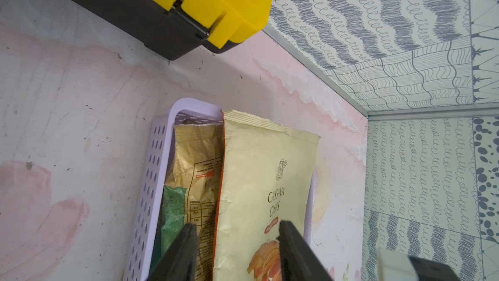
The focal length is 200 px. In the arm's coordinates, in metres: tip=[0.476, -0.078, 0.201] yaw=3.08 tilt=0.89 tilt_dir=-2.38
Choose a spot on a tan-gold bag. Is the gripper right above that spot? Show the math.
Tan-gold bag: at (269, 152)
Spot straight below the gripper: (152, 191)
Offset right in the image ~ 0.115 m
Offset up in the image ~ 0.035 m
Image right, in the arm's axes = (cos(yaw), sin(yaw)) = (cos(3.08), sin(3.08)) = (-0.998, 0.062)
Image up, in the arm's axes = (-sin(yaw), cos(yaw)) = (-0.062, -0.998)
Move = offset right * image right + offset up * image up = 0.115 * (-0.998, 0.062) + 0.035 * (-0.062, -0.998) = (-0.117, -0.028) m
Goal = tip + move = (0.476, -0.078) + (-0.117, -0.028) = (0.359, -0.106) m
Length of the move = sqrt((-0.117)**2 + (-0.028)**2) = 0.120 m
Lined up (within 0.02 m)? 0.120 >= 0.02, so no
